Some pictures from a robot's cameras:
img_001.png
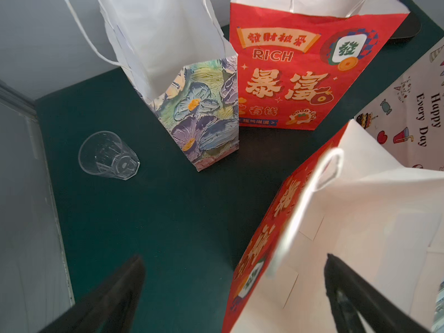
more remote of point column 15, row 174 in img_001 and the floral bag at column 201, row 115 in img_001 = Point column 15, row 174 in img_001
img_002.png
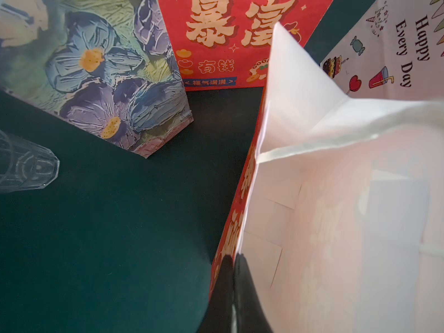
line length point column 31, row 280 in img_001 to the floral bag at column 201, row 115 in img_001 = 42.7 cm
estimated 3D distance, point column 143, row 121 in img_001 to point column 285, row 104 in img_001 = 34.5 cm
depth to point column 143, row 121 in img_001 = 48.2 cm
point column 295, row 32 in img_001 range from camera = 22.5 cm
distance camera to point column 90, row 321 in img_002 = 31.0 cm
